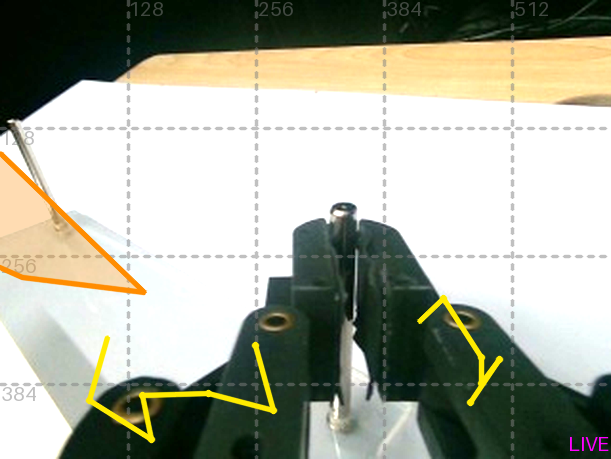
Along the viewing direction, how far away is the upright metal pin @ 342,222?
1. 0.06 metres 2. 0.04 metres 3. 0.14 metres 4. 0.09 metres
4. 0.09 metres
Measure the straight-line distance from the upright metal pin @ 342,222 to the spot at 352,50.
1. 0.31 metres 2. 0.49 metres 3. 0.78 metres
1. 0.31 metres
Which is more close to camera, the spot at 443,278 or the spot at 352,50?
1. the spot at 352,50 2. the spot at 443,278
2. the spot at 443,278
